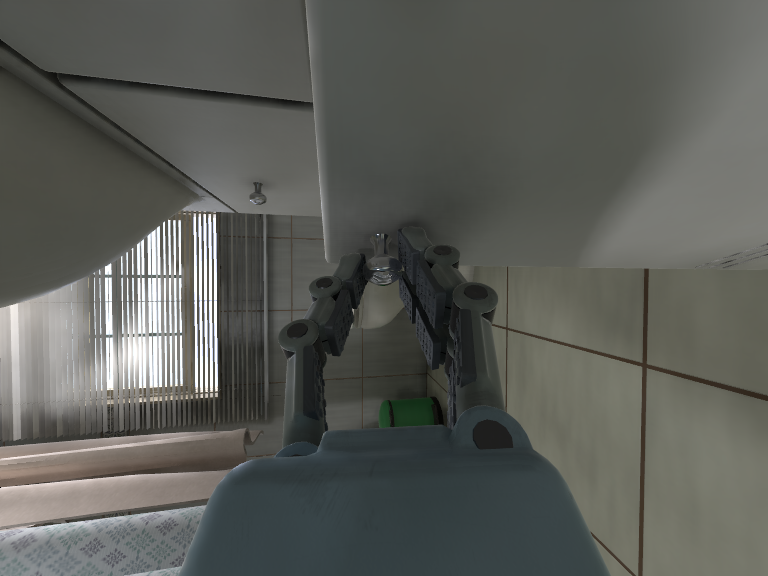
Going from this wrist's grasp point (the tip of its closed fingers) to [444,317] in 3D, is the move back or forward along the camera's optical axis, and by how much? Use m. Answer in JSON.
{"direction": "back", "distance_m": 0.041}

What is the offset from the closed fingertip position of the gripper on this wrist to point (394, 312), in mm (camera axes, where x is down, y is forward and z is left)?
(87, 725, -34)

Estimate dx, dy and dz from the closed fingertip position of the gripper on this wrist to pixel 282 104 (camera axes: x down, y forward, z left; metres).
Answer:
(-0.126, 0.052, 0.073)

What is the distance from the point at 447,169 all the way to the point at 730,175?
0.125 m

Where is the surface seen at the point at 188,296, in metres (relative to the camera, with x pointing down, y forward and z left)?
(0.036, 1.153, 0.833)

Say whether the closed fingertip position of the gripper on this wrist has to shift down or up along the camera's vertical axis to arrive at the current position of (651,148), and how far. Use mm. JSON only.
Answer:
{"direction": "up", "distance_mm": 43}

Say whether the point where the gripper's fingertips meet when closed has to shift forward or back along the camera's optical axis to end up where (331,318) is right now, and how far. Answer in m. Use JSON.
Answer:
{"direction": "back", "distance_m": 0.039}

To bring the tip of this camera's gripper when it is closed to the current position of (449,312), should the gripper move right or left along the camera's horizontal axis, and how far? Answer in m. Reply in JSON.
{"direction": "right", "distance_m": 0.025}

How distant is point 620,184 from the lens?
117 mm

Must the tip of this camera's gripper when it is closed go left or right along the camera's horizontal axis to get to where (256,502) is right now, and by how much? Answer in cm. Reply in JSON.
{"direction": "left", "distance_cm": 2.1}

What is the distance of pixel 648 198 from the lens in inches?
5.03

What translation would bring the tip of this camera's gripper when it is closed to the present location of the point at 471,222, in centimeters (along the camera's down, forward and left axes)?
(-2.6, -0.7, -4.5)

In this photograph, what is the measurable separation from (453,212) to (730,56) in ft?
0.280

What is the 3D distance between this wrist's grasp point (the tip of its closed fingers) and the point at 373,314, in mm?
695

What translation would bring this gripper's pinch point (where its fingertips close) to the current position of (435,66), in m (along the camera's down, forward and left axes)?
(-0.048, -0.077, -0.014)

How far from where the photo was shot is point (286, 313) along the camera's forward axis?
124.9 cm

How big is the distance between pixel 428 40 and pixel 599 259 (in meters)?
0.201

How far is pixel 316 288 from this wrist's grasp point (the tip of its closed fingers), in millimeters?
39

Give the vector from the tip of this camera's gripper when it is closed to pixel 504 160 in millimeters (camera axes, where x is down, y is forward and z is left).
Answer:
(-39, -46, -45)

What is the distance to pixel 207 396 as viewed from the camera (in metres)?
1.206
